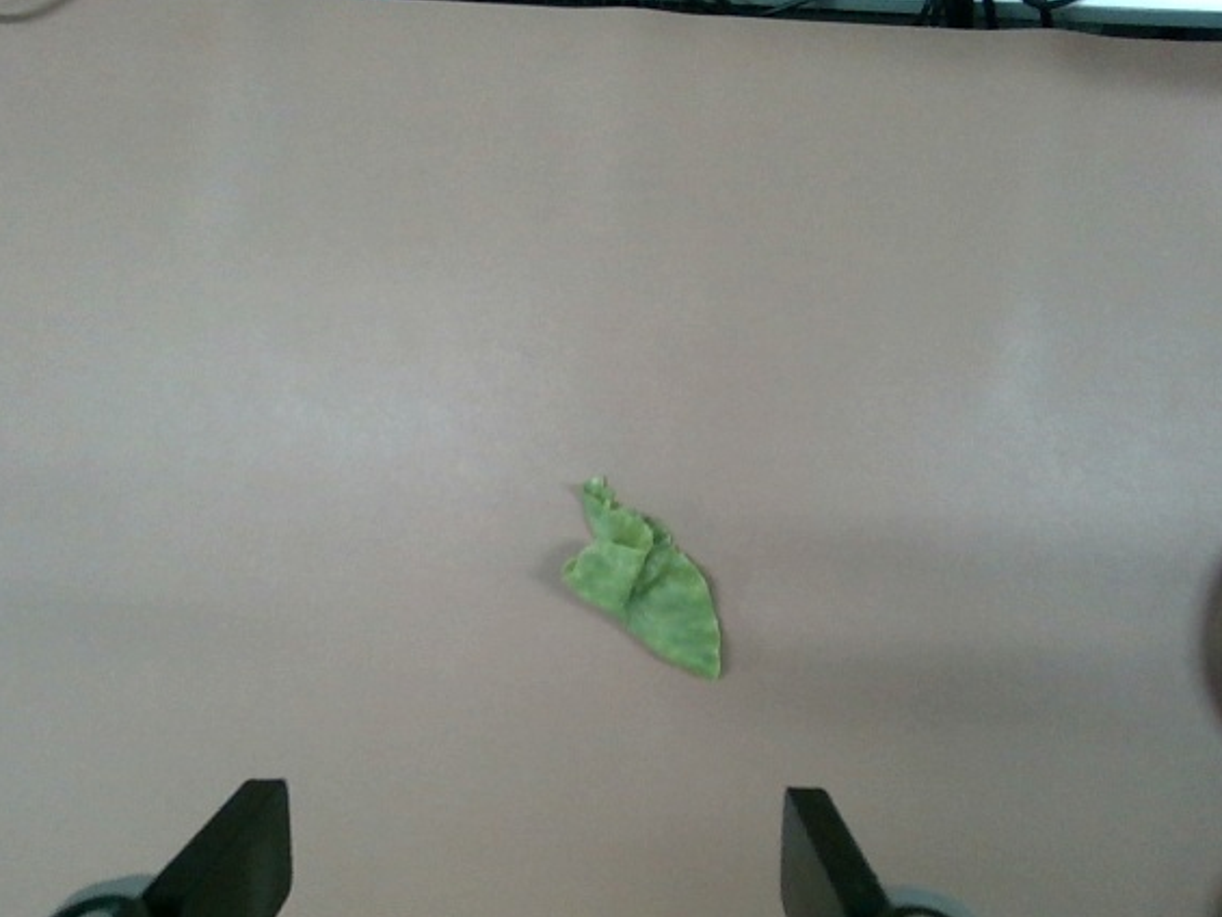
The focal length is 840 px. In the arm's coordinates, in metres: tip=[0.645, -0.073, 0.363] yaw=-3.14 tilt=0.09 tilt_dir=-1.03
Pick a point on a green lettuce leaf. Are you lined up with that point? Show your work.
Green lettuce leaf: pixel (634, 576)
Going straight down, the gripper lands at: (604, 605)
Offset right in the image ≈ 0.019 m
Offset up in the image ≈ 0.018 m
Image right, in the arm's axes = (cos(yaw), sin(yaw)) = (cos(-3.14), sin(-3.14)) = (-1.000, -0.002)
Image up, in the arm's axes = (-sin(yaw), cos(yaw)) = (0.002, -1.000)
Move = offset right * image right + offset up * image up = 0.019 * (-1.000, -0.002) + 0.018 * (0.002, -1.000) = (-0.019, -0.018) m
New position = tip + move = (0.645, -0.073) + (-0.019, -0.018) = (0.626, -0.091) m
Length of the move = sqrt((-0.019)^2 + (-0.018)^2) = 0.026 m
Lined up (within 0.02 m)? 0.026 >= 0.02, so no
